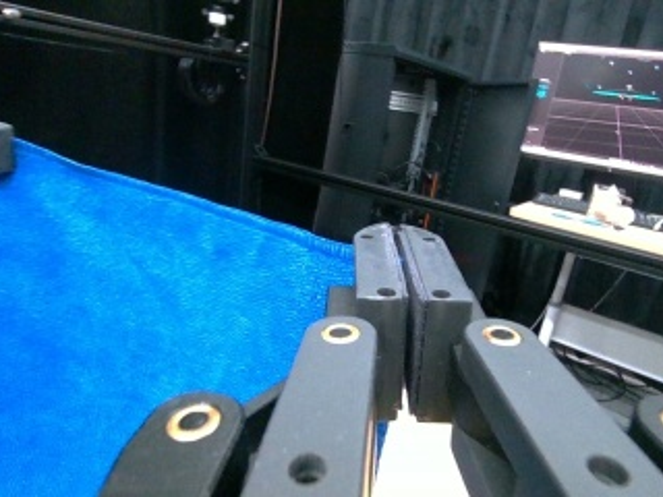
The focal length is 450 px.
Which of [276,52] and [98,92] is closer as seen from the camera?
[98,92]

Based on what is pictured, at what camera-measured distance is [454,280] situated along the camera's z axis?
0.084 metres

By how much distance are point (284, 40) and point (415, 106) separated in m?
0.725

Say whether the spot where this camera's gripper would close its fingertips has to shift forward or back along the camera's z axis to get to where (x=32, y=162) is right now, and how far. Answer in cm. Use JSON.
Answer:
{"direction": "forward", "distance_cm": 11.3}

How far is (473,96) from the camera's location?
1853mm

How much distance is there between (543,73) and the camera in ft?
4.572

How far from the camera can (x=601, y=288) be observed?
5.537ft

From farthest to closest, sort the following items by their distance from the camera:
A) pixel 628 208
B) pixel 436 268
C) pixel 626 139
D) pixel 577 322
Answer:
pixel 577 322 → pixel 626 139 → pixel 628 208 → pixel 436 268

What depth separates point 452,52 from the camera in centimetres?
200.9

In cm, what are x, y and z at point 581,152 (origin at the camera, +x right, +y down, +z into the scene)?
(79.2, -30.6, 137.6)

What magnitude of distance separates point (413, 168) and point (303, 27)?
0.817 meters

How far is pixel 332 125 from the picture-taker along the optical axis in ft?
5.405

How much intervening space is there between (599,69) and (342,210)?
93.4 cm

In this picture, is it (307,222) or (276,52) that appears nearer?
(276,52)

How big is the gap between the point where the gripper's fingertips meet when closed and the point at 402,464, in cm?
39.8

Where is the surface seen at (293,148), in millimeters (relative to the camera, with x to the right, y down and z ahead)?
(-136, -366, 1648)

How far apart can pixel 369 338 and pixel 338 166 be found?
1601mm

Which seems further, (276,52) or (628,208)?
(276,52)

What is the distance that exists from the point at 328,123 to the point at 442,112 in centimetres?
58.3

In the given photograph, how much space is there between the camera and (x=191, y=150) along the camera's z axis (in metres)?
1.503

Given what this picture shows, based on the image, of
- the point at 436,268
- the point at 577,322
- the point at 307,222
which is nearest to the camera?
the point at 436,268

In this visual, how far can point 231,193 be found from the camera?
5.469ft

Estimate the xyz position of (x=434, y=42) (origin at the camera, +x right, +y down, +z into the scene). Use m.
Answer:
(0.476, -0.953, 2.048)

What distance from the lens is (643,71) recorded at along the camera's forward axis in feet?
4.139

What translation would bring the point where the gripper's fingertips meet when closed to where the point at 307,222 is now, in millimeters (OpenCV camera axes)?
(-106, -109, 1682)

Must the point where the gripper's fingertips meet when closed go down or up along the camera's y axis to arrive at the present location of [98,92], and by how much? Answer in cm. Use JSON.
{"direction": "up", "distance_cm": 42.6}

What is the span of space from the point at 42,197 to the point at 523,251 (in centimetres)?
189.3
